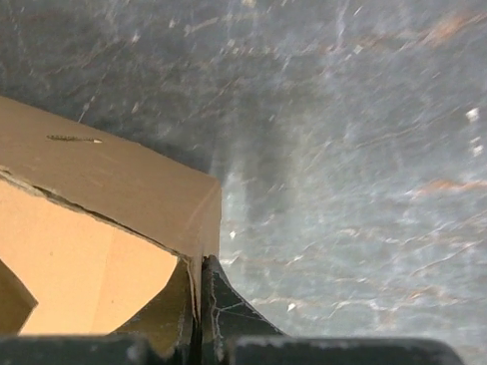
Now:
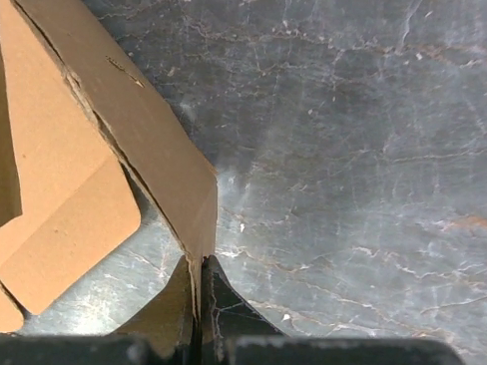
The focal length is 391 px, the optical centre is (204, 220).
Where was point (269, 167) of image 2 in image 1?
[245, 175]
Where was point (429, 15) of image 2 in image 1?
[358, 11]
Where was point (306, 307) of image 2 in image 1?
[307, 293]
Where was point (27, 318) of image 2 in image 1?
hidden
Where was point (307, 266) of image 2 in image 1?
[300, 257]
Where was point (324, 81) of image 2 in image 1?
[279, 87]
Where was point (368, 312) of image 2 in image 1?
[364, 286]
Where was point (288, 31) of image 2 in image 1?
[235, 49]
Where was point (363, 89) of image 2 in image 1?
[315, 88]
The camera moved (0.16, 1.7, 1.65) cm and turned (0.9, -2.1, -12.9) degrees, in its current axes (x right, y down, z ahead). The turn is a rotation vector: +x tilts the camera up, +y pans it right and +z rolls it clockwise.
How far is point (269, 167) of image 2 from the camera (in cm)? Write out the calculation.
Match in image 1: (245, 175)
Lens distortion: small
With the camera's turn undone = (245, 175) rotated by (-0.9, 2.1, 12.9) degrees = (268, 193)
Disparity in y = 193 - 167 = 26 px
Pixels from centre = 193 - 220 = -27 px
Depth = (focal length · move down - pixels from centre · move ahead) / disparity = (391 · 1.7 - (-27) · 1.65) / 26 = (664.7 - (-44.55)) / 26 = 709.25 / 26 = 27.3 cm
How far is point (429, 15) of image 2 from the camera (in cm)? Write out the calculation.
Match in image 1: (358, 11)
Lens distortion: small
With the camera's turn undone = (358, 11) rotated by (-0.9, 2.1, 12.9) degrees = (416, 57)
Disparity in y = 57 - 15 = 42 px
Pixels from centre = 57 - 220 = -163 px
Depth = (focal length · move down - pixels from centre · move ahead) / disparity = (391 · 1.7 - (-163) · 1.65) / 42 = (664.7 - (-268.95)) / 42 = 933.65 / 42 = 22.2 cm
